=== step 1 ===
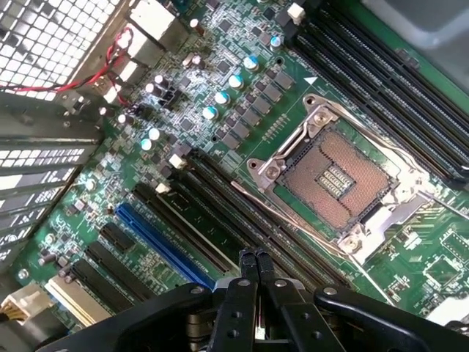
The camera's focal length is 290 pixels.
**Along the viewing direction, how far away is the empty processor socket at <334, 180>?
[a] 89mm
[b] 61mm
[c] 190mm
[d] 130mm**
c

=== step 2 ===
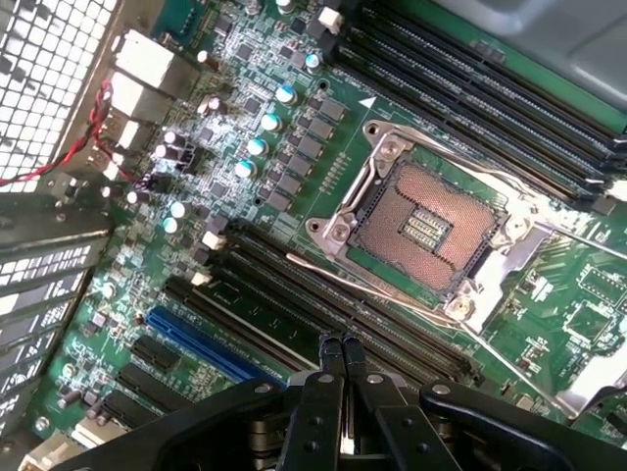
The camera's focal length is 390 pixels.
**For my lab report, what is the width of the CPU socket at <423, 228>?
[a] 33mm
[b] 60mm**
b

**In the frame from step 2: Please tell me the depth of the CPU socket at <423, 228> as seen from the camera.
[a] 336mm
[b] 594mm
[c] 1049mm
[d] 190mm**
d

